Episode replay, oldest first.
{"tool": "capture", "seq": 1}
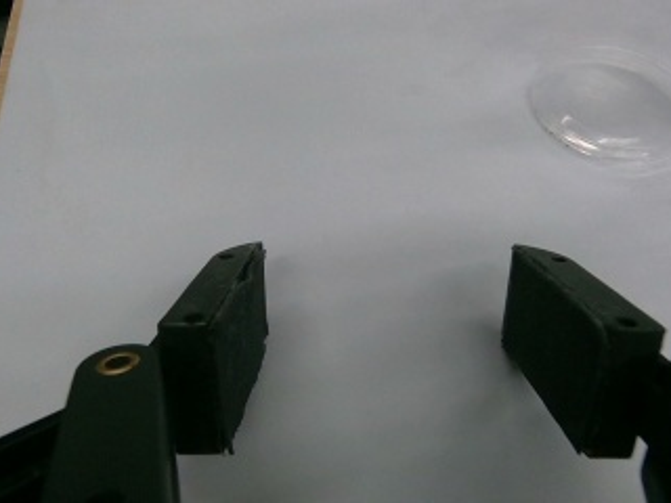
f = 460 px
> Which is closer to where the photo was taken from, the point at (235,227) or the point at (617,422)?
point at (617,422)
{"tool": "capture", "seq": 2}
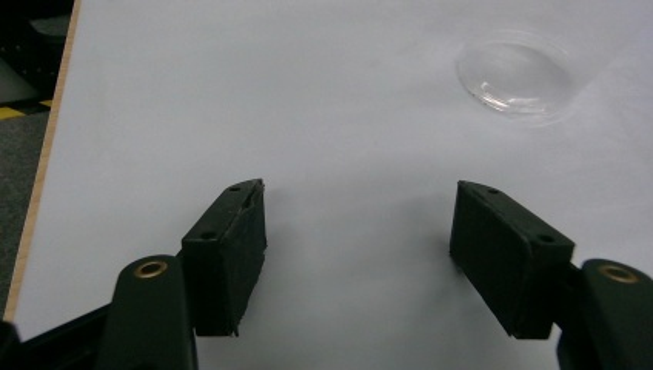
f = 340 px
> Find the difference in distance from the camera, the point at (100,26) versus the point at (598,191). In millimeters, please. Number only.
41
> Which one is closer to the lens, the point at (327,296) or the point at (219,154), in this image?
point at (327,296)
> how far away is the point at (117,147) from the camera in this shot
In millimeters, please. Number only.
179
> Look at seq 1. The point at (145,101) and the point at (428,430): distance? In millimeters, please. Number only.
184
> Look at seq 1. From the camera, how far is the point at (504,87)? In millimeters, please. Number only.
229
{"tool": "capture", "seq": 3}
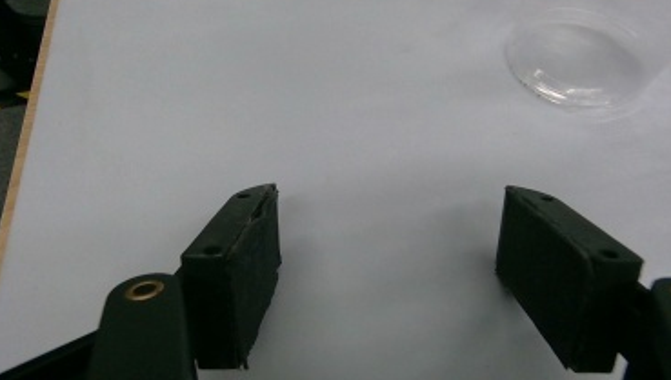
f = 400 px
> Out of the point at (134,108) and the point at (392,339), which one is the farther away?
point at (134,108)
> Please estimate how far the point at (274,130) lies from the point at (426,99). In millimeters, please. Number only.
81
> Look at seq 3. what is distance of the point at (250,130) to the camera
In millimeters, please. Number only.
191
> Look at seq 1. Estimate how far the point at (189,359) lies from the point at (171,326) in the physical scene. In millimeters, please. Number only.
7
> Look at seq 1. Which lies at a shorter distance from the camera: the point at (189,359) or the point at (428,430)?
point at (189,359)
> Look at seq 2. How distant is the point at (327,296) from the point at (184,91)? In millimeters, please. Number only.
147
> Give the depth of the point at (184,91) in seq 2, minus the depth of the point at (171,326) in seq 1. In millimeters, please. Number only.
125
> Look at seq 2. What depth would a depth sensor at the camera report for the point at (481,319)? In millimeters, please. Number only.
142
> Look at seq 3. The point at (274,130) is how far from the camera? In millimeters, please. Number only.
191
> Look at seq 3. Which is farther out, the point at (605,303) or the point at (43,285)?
point at (43,285)
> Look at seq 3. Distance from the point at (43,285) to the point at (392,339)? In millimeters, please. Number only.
132
